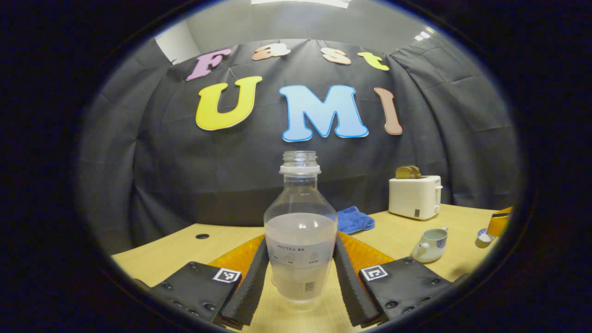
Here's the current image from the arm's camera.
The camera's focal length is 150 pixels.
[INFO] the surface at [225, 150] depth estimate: 23.0 in
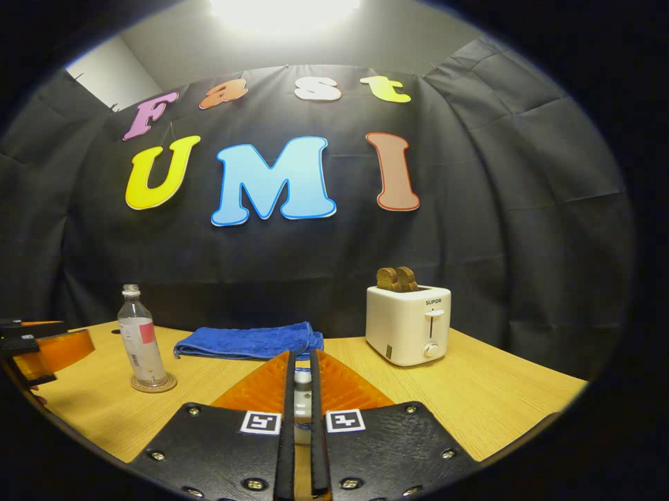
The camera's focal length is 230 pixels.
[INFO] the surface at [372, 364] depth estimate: 15.1 in
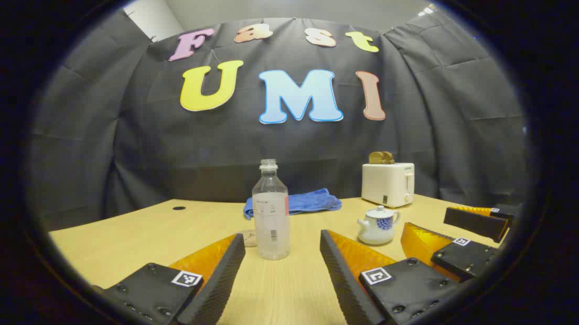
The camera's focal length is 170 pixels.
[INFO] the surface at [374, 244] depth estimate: 11.6 in
